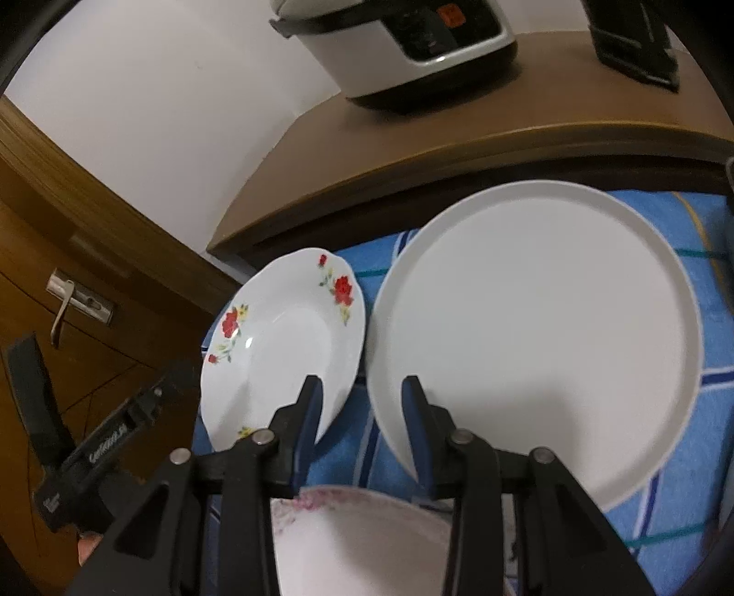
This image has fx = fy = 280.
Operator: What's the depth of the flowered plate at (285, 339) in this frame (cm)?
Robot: It's 22.9 cm away.
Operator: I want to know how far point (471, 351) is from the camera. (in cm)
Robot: I'd say 13.7 cm.
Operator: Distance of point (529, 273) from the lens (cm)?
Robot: It's roughly 13.3 cm from the lens.
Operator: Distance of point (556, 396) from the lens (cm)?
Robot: Depth: 10.2 cm.
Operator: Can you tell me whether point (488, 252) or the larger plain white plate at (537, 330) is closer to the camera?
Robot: Going with the larger plain white plate at (537, 330).
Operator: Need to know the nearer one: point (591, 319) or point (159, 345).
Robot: Point (591, 319) is closest.
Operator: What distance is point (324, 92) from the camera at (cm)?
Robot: That's 45.3 cm.
